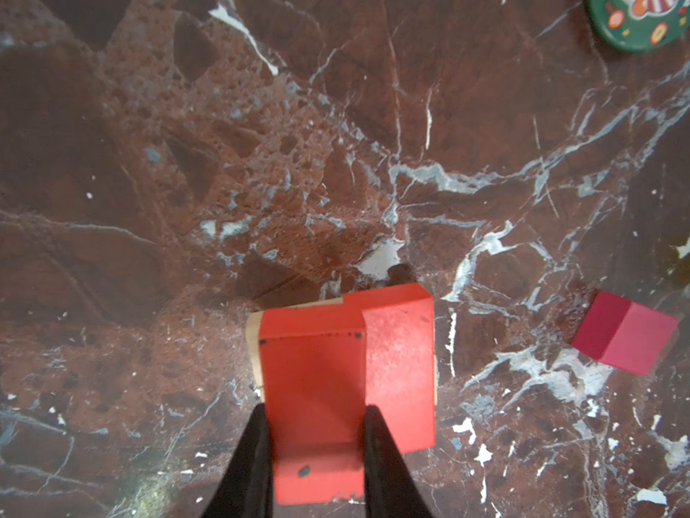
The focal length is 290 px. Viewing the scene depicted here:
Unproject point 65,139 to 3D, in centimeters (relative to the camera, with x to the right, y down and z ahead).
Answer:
(-9.7, -3.9, 9.4)

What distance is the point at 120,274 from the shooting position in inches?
4.26

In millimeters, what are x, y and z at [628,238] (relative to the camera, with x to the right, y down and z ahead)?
(134, -9, 148)

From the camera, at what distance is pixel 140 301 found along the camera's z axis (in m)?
0.112

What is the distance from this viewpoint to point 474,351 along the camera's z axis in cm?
14.8

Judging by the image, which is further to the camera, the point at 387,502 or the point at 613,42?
the point at 613,42

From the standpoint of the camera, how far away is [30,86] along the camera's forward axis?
0.292 feet

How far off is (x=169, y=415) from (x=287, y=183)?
4.33 inches

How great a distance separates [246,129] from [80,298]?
0.294ft

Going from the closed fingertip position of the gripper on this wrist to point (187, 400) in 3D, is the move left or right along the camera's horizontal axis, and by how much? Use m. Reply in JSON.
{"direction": "left", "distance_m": 0.064}

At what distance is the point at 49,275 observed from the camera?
0.339ft

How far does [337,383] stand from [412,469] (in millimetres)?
115

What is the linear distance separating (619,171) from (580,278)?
0.048 m

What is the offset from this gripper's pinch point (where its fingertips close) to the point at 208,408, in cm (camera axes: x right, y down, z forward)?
(-5.5, 1.3, 3.5)

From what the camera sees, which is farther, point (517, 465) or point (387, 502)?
point (517, 465)

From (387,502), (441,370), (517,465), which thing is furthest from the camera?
(517,465)

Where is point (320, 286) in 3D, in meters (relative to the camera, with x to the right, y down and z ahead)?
(-0.011, 0.011, 0.125)

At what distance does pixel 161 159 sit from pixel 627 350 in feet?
0.709

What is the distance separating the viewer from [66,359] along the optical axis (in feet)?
0.367

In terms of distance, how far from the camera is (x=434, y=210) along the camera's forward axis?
12.6 cm

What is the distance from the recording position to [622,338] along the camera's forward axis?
0.142m

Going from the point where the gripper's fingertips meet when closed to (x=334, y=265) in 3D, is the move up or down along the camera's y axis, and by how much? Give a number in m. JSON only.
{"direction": "up", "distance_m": 0.048}

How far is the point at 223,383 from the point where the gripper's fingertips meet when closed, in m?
0.058

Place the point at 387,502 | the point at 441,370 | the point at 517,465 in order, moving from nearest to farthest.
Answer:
the point at 387,502, the point at 441,370, the point at 517,465

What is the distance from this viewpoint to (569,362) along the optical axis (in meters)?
0.161

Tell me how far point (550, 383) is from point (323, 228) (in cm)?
14.5

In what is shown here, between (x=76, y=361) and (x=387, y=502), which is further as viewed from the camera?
(x=76, y=361)
